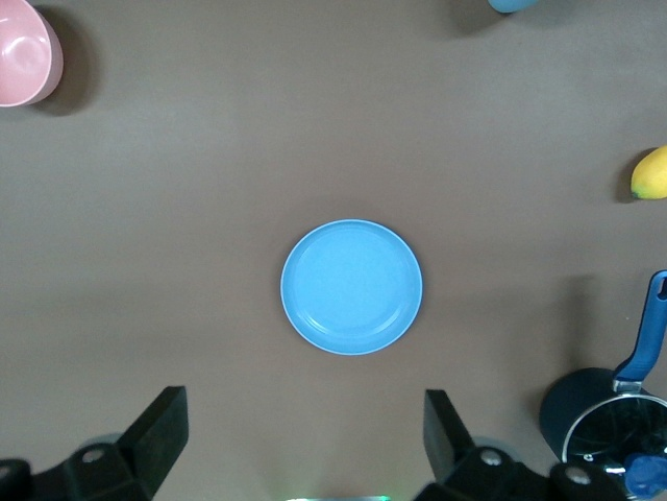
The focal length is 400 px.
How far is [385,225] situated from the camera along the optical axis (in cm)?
56.8

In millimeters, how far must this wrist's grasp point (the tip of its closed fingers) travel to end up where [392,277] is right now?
420

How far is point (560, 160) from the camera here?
1.779ft

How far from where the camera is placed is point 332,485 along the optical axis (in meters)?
0.657

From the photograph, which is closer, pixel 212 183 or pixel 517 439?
pixel 212 183

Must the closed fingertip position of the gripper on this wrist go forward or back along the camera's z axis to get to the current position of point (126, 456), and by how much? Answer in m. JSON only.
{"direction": "back", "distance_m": 0.051}

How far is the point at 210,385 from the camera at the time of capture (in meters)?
0.624

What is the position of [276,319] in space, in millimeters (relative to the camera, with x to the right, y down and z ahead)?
(-88, 100, 599)

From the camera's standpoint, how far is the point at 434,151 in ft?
1.787

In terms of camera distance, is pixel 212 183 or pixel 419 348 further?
pixel 419 348

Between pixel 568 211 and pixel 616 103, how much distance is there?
14.9 centimetres

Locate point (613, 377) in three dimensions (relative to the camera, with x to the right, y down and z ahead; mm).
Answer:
(372, 168, 536)

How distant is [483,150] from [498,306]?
0.733 feet

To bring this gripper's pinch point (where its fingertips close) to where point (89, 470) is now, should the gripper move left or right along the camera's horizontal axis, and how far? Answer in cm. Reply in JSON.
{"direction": "left", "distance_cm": 5.1}

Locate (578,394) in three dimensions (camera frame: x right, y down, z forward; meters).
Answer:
(0.338, 0.197, 0.556)

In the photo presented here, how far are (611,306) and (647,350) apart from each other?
95 millimetres

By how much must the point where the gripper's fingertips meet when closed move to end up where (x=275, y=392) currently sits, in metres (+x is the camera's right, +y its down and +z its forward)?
(-0.083, 0.158, 0.460)

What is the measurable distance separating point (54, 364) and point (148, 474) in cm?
64.3

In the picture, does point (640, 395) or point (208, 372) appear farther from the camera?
point (208, 372)

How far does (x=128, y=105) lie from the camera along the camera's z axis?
21.35 inches

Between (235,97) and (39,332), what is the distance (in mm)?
466

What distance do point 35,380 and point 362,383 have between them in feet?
1.684

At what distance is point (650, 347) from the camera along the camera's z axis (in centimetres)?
49.7

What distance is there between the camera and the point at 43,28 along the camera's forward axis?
0.486 m

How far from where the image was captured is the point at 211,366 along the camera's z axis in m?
0.618
